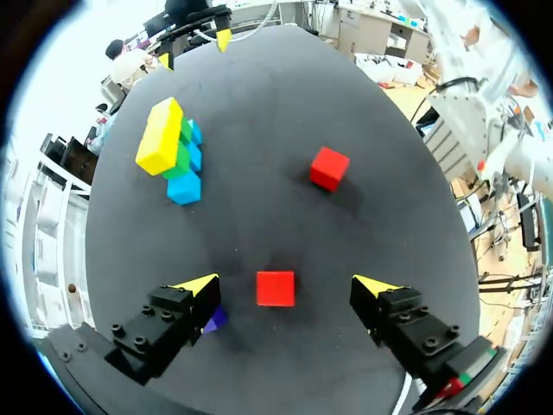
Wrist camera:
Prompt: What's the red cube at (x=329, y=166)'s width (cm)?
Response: 3

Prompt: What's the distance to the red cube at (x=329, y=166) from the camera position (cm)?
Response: 17

